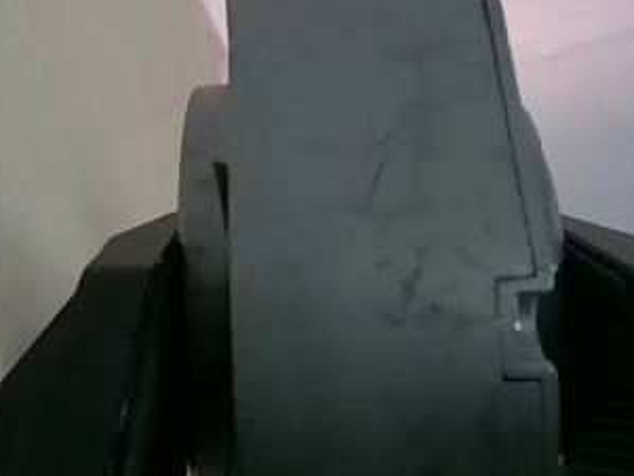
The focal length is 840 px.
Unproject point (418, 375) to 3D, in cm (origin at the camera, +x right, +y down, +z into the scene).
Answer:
(0.9, 1.2, 7.4)

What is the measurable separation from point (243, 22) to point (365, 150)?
21mm

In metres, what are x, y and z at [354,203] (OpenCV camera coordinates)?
(0.003, -0.003, 0.077)

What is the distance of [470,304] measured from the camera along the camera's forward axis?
7.4 cm

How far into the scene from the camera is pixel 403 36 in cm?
8.7

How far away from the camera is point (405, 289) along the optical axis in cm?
7.5

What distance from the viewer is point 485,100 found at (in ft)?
0.272

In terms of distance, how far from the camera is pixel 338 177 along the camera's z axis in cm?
7.8

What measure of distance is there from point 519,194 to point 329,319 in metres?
0.021

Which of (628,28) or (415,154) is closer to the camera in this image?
(415,154)

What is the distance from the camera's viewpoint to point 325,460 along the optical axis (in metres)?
0.074

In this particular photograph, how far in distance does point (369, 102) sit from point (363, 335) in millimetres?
24

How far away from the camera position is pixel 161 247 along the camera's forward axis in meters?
0.086

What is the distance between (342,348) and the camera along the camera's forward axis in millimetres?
74

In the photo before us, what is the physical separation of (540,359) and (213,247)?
0.032m

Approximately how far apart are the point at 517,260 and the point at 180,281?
33mm

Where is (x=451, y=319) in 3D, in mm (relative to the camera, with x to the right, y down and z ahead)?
(12, 7, 74)

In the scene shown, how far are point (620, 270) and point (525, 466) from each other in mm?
20

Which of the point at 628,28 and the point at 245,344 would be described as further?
the point at 628,28

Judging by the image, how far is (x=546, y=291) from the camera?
75 mm

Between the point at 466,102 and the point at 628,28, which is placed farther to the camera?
the point at 628,28
